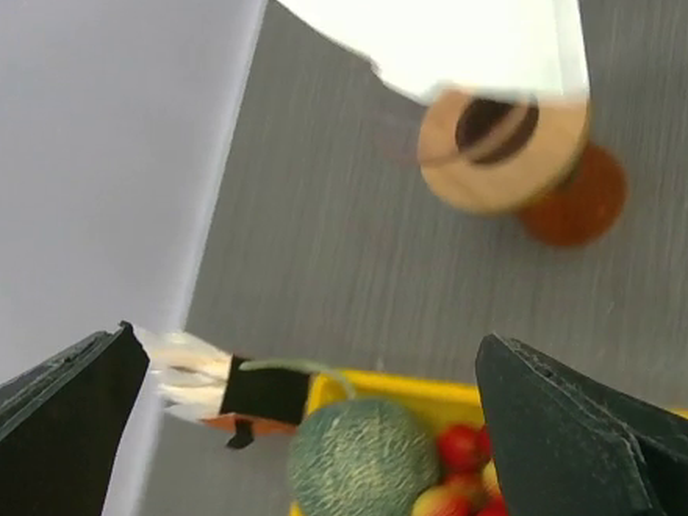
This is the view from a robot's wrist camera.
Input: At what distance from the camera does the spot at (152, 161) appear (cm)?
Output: 79.8 cm
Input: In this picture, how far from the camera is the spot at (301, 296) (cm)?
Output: 67.5 cm
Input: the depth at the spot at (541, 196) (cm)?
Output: 38.3 cm
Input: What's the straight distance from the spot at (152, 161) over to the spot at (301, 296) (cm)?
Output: 29.1 cm
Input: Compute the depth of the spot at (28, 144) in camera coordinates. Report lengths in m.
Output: 0.680 m
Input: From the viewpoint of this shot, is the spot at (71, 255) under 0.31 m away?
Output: no
